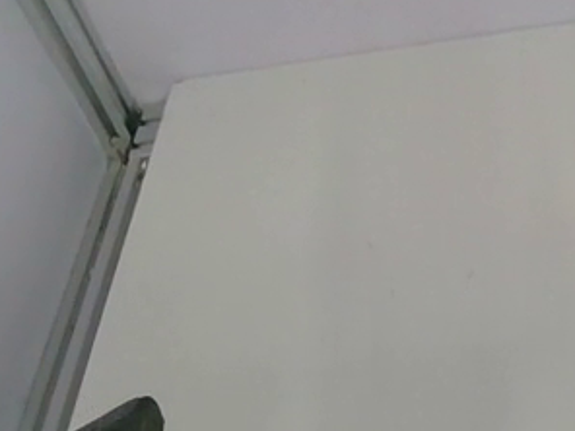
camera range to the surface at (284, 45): 0.699 metres.
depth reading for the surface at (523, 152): 0.561 metres.
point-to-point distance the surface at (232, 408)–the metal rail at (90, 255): 0.211 metres.
